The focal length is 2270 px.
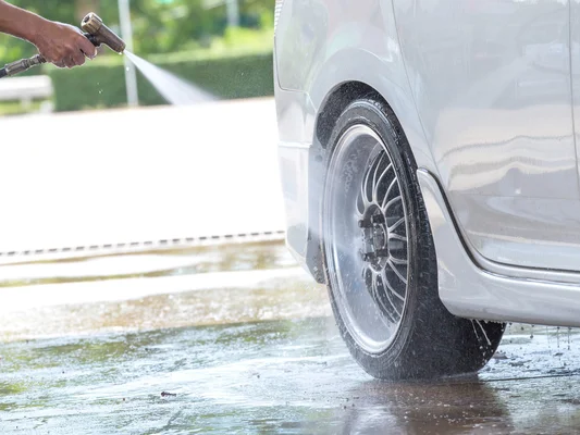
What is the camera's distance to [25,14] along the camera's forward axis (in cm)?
744

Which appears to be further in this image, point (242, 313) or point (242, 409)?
point (242, 313)

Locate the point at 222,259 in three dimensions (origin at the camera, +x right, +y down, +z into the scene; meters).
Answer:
(-0.41, 0.26, 13.88)

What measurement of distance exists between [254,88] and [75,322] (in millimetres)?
1508

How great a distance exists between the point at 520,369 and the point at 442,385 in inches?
23.7

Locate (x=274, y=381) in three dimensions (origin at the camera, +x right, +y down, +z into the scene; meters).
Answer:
(-0.05, 0.57, 7.96)

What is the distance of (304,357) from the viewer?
28.6 ft

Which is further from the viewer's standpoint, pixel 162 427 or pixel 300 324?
pixel 300 324

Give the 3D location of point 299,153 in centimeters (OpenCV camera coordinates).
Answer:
(4, -24, 847)

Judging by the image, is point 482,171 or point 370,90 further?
point 370,90

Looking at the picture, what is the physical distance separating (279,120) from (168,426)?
2370mm

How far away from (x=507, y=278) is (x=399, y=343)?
3.52ft

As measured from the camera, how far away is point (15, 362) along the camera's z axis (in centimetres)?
935

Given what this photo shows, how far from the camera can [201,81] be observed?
60262 millimetres

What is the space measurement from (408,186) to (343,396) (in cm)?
78

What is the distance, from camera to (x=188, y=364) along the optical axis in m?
8.77

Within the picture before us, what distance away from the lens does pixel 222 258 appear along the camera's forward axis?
1396cm

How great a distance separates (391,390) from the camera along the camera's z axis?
7271mm

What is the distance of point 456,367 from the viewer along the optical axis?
745 centimetres

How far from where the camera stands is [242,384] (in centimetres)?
790

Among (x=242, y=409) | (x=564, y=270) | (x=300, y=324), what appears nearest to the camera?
(x=564, y=270)

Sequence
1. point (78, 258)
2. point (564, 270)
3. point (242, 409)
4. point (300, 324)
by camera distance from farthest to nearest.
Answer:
point (78, 258)
point (300, 324)
point (242, 409)
point (564, 270)

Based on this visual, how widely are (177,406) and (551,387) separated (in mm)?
1214
